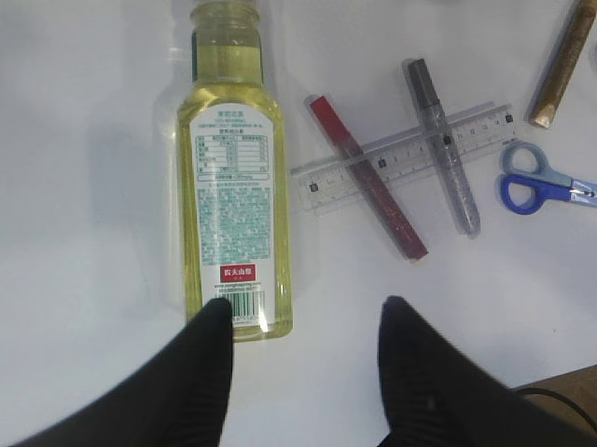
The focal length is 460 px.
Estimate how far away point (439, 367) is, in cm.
8.4
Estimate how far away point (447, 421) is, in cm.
7.3
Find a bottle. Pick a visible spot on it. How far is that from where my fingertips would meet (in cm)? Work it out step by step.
Where the fingertips would meet: pixel (308, 328), depth: about 12.0 cm
Bottle: pixel (231, 178), depth: about 24.2 cm
Forward = object depth - fingertip depth = 24.2 - 12.0 = 12.2 cm
Right of the fingertips: about -3.8 cm
Down from the fingertips: about -4.7 cm
Straight-line distance = sqrt(forward^2 + right^2 + down^2) = sqrt(12.2^2 + (-3.8)^2 + (-4.7)^2) = 13.6 cm
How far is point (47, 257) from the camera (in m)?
0.282
